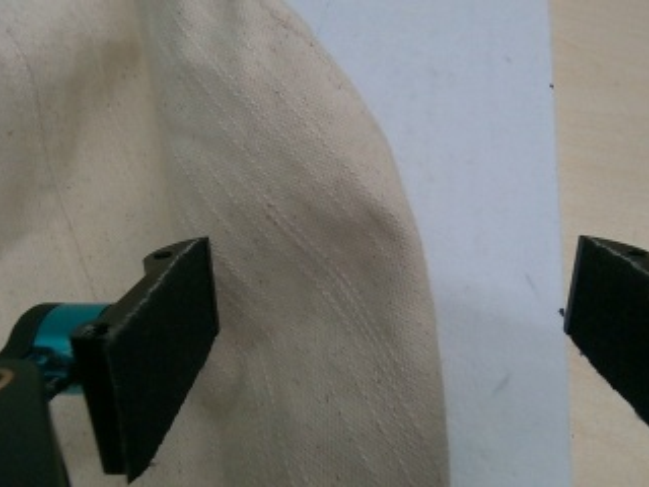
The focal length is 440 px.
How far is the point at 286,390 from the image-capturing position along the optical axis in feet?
0.30

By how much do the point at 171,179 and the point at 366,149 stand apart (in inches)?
1.80

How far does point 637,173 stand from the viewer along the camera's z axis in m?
0.23

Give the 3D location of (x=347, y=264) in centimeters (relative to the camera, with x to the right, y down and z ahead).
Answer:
(0.5, 0.4, 8.9)

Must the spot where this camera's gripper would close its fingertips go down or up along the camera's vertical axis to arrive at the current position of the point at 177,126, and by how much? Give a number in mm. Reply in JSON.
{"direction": "up", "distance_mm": 32}

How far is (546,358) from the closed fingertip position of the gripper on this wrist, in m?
0.08

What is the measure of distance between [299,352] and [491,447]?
84mm

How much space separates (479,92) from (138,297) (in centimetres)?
20.0

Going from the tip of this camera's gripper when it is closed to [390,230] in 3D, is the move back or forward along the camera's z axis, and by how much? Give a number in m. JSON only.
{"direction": "back", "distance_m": 0.025}

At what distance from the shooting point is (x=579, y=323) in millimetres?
95

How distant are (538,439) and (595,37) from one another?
0.894 feet

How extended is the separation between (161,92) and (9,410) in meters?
0.07

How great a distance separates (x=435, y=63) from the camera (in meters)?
0.22

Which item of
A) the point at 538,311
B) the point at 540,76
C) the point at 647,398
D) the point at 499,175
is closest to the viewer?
the point at 647,398

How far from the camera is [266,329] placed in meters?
0.10

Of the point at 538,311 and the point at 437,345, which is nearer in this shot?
the point at 437,345

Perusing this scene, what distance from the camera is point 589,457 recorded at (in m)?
0.15

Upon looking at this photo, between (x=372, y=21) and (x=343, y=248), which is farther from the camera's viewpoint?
(x=372, y=21)

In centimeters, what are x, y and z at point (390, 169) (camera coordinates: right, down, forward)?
(1.4, -1.5, 9.0)

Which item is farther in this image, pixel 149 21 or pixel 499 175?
pixel 499 175

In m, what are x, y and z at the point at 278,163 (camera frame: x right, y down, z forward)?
(-0.009, -0.016, 0.088)

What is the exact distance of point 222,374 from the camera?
0.09 meters

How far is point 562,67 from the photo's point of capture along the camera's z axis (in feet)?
0.87

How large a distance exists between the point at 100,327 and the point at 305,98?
2.16 inches

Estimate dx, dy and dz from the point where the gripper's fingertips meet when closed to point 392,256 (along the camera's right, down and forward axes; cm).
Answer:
(-0.1, -0.4, -2.5)

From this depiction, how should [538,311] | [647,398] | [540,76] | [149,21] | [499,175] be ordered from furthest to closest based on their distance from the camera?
[540,76] → [499,175] → [538,311] → [149,21] → [647,398]

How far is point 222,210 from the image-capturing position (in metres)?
0.09
